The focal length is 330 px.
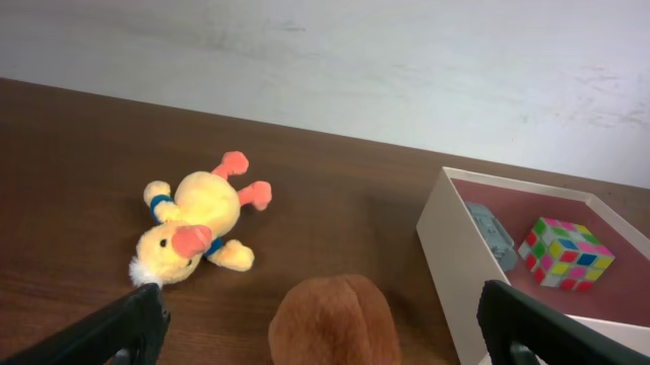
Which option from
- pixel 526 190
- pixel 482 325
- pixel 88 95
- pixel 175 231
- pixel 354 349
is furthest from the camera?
pixel 88 95

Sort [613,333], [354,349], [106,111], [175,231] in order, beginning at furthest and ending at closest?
[106,111], [175,231], [613,333], [354,349]

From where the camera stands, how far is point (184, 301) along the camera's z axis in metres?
0.269

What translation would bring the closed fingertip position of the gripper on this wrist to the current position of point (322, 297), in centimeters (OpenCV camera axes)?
(-0.1, 3.6, 10.6)

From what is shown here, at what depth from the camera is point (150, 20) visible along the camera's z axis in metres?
0.523

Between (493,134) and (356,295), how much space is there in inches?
22.05

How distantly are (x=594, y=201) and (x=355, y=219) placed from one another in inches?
11.05

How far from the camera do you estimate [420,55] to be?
1.834 feet

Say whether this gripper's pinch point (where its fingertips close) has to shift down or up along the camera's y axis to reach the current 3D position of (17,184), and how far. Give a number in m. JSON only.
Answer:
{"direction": "up", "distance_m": 0.033}

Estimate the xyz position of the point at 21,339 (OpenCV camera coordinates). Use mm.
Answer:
(-207, 106, 223)

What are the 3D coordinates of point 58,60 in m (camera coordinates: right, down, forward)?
(-0.451, -0.207, 0.549)

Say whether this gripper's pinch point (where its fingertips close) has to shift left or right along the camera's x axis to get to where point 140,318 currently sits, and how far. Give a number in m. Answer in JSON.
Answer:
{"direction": "left", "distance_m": 0.046}

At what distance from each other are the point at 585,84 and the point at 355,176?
46.5cm

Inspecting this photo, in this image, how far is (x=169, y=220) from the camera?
0.283 metres

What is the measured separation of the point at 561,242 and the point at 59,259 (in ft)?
1.585

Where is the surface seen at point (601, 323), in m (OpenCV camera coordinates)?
(0.174, 0.089, 0.206)

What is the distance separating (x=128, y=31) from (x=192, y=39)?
4.01 inches

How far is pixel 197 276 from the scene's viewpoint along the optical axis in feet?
0.962

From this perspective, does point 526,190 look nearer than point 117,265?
No

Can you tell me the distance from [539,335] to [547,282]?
0.365 meters

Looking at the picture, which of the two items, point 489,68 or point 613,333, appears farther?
point 489,68

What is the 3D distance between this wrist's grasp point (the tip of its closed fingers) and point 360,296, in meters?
0.111

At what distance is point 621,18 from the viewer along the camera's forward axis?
0.536m

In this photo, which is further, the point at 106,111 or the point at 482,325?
the point at 106,111

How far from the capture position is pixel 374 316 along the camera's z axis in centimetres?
19.0

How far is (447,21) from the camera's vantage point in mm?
533

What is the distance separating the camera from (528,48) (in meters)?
0.556
